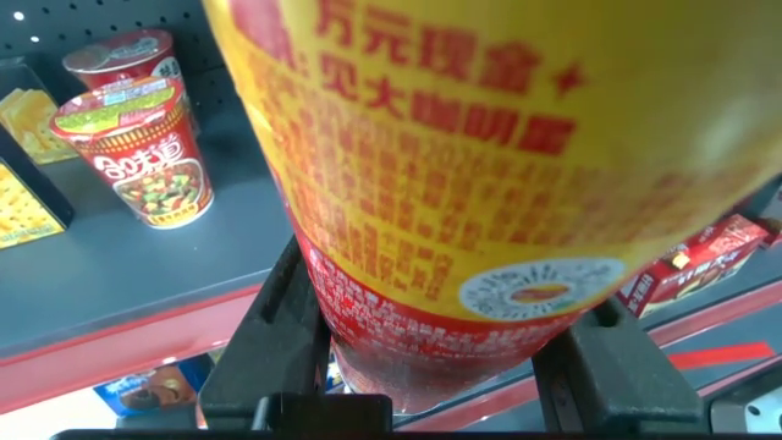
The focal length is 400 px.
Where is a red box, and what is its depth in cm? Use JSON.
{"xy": [710, 257], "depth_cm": 65.9}
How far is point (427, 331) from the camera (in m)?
0.066
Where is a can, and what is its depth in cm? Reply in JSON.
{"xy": [124, 122], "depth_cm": 28.0}
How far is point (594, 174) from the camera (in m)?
0.036
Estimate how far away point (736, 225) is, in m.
0.702
